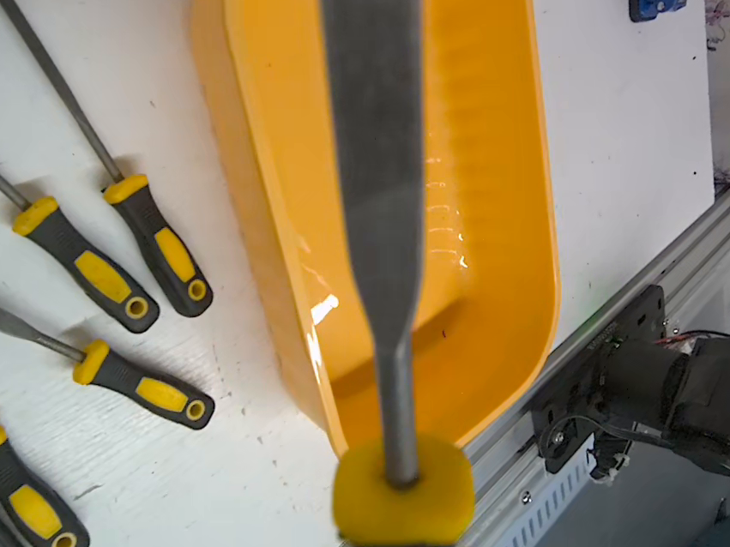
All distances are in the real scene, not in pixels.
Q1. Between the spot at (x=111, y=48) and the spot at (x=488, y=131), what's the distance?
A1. 197 millimetres

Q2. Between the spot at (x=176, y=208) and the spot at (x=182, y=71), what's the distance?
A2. 55 millimetres

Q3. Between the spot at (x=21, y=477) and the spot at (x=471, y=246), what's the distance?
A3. 251 millimetres

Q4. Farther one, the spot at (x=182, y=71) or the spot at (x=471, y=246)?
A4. The spot at (x=471, y=246)

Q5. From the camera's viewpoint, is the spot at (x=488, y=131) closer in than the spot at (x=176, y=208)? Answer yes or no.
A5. No

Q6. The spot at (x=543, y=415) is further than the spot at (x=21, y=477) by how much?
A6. 201 millimetres

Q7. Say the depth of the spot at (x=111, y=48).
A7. 237 millimetres

